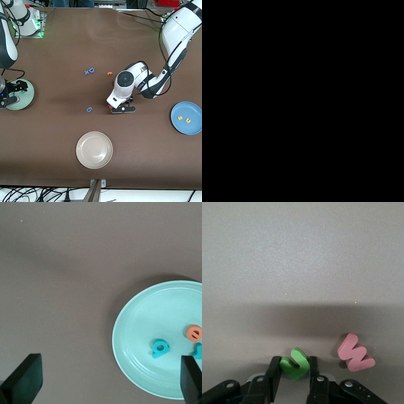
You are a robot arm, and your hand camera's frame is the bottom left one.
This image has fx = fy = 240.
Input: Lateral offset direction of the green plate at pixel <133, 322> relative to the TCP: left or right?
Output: Right
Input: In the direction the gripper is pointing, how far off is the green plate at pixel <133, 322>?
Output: 197 mm
